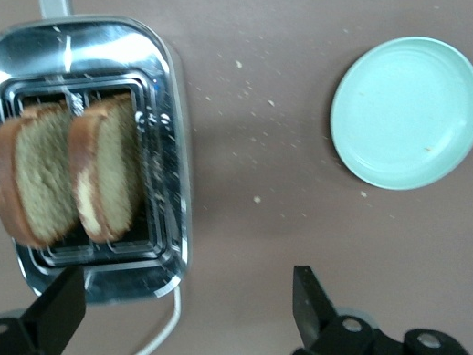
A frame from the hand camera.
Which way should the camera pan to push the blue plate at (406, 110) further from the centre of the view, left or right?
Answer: Left.
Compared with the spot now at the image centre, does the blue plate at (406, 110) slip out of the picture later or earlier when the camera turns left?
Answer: Earlier.
